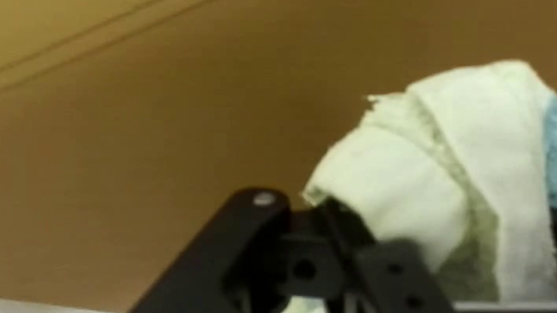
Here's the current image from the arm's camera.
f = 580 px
Question: Measure how far the cloth at pixel column 481, row 142 and the spot at pixel column 527, row 4 are from each other.
[A] 19.5 centimeters
[B] 9.0 centimeters
[C] 42.4 centimeters
[D] 91.9 centimeters
Answer: [B]

Question: Is the couch at pixel column 178, row 157 set back farther from the camera than the cloth at pixel column 481, row 142?
[A] No
[B] Yes
Answer: [B]

Question: Need the closer of the spot at pixel column 160, row 187 and the spot at pixel column 527, row 4 to the camera.
[A] the spot at pixel column 160, row 187
[B] the spot at pixel column 527, row 4
Answer: [B]

Question: Is the spot at pixel column 246, row 129 farther from the camera than the spot at pixel column 307, row 28?
[A] Yes
[B] No
Answer: [A]

Question: What distance separates the spot at pixel column 293, row 259 from the camera?
[A] 12.7 centimeters
[B] 59.6 centimeters
[C] 27.5 centimeters
Answer: [A]

